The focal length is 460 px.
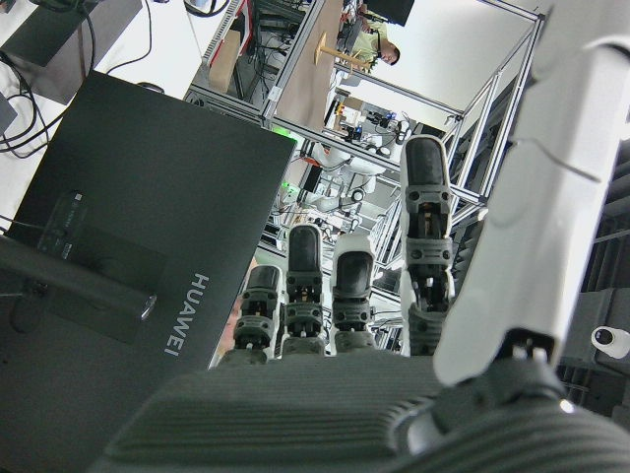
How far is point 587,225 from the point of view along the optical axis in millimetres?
79

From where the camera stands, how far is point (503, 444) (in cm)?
6.2

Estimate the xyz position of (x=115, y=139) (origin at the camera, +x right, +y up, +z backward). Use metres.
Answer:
(-0.273, 0.137, -0.621)

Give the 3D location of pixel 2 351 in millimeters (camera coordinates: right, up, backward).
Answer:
(-401, -142, -579)

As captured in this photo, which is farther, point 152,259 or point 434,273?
point 152,259

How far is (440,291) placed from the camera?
0.165 meters

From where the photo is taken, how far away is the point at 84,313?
58.0 centimetres

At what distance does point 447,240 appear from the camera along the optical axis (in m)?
0.187

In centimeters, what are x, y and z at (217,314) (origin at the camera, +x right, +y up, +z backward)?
(-12.7, -9.5, -58.2)

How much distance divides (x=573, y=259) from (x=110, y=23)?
0.783 m

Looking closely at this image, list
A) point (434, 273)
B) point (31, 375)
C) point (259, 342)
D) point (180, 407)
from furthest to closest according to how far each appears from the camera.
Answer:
point (31, 375) > point (259, 342) > point (434, 273) > point (180, 407)

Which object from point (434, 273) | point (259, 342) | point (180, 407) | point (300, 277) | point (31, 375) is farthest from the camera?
point (31, 375)

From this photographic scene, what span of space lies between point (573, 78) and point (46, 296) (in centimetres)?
64.6

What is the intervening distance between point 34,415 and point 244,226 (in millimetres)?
351

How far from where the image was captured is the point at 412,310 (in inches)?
6.72

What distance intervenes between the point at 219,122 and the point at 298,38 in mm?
1990

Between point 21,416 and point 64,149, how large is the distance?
34.9cm

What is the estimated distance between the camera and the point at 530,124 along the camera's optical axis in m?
0.086

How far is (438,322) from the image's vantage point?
6.25 inches

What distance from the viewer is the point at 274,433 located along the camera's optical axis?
0.246 ft

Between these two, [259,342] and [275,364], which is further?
[259,342]

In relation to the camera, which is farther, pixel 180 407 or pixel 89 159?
pixel 89 159

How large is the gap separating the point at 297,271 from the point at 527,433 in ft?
0.534
